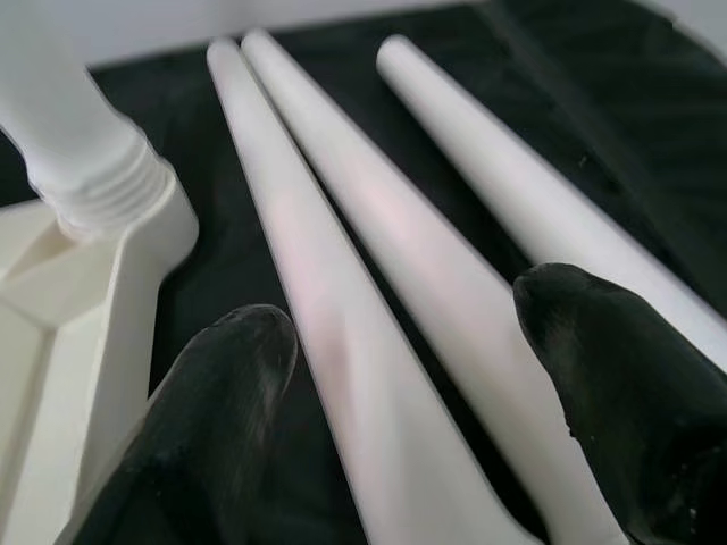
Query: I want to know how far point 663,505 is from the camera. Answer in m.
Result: about 0.062 metres
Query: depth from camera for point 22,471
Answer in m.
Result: about 0.183 metres
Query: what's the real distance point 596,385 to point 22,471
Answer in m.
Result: about 0.215 metres
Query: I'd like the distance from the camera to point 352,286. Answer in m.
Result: about 0.190 metres
